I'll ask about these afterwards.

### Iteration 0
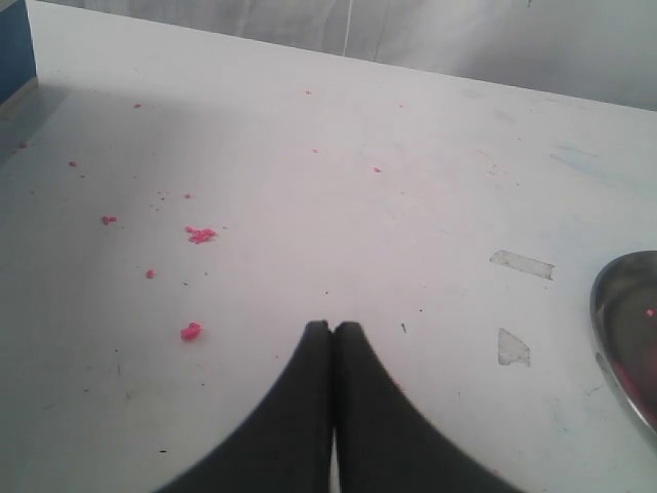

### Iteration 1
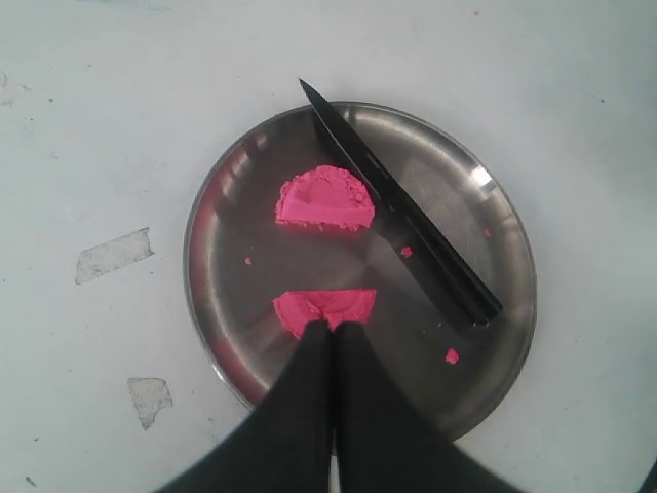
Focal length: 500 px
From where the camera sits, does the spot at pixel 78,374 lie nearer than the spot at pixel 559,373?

yes

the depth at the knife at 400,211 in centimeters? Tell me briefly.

Depth: 38.4 cm.

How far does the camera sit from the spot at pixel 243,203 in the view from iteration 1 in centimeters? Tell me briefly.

Close to 36.7 cm.

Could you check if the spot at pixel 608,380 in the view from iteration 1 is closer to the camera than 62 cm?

yes

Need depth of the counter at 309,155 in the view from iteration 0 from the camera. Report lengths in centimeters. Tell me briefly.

I'd estimate 47.6 cm.

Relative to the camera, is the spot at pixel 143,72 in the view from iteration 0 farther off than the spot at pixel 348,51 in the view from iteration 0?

no

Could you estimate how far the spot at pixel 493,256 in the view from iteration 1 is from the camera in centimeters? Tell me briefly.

Approximately 40.0 cm.

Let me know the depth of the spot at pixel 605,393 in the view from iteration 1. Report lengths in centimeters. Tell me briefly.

Roughly 38.3 cm from the viewpoint.

